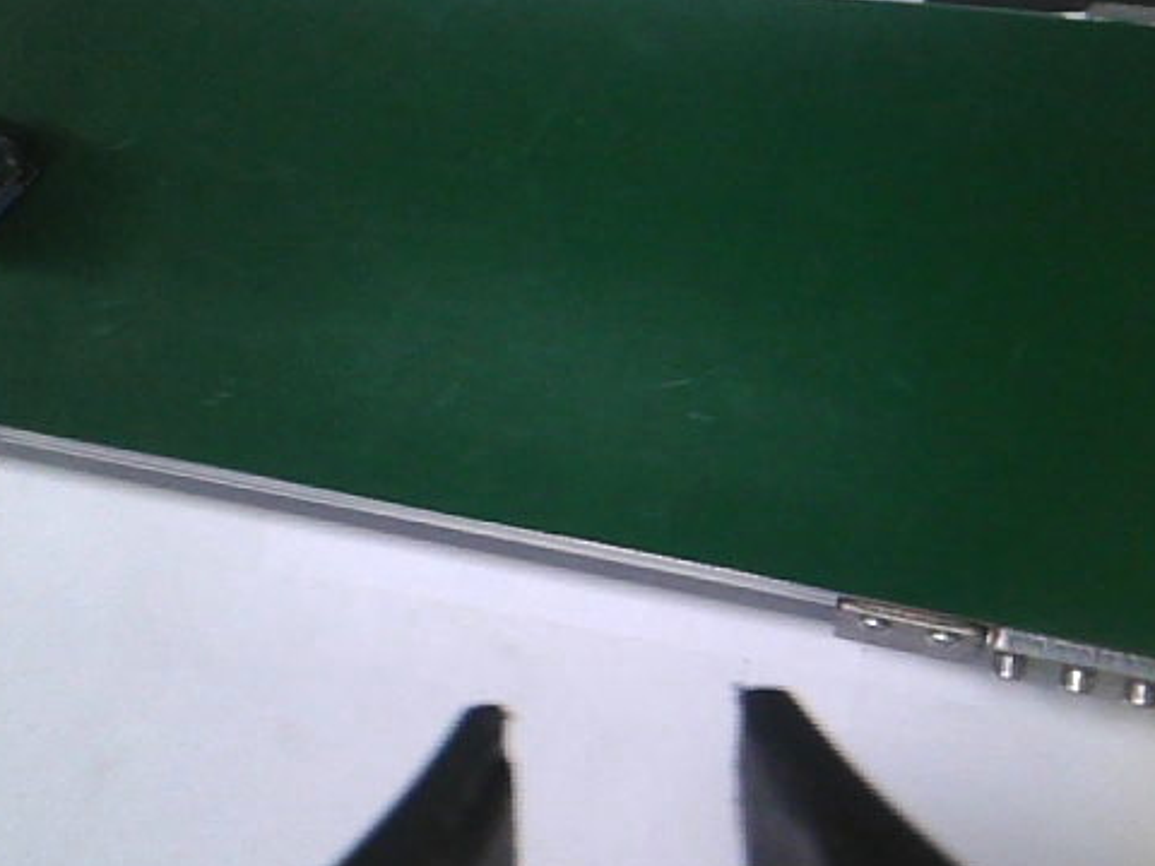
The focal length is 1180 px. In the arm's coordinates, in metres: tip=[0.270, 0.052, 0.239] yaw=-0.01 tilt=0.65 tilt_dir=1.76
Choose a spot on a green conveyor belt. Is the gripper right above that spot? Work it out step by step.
Green conveyor belt: at (978, 313)
Where the gripper would land: (746, 798)
Gap right in the picture ≈ 0.060 m
Gap up in the picture ≈ 0.109 m
Picture right, in the arm's axes = (cos(yaw), sin(yaw)) = (cos(-0.01), sin(-0.01)) = (1.000, -0.010)
Picture up, in the arm's axes = (-sin(yaw), cos(yaw)) = (0.010, 1.000)
Move = gap right × picture right + gap up × picture up = 0.060 × (1.000, -0.010) + 0.109 × (0.010, 1.000) = (0.061, 0.108) m
Target = tip + move = (0.270, 0.052) + (0.061, 0.108) = (0.331, 0.160) m
Length of the move = √(0.061² + 0.108²) = 0.124 m
Lined up (within 0.02 m)? 0.124 ≥ 0.02, so no
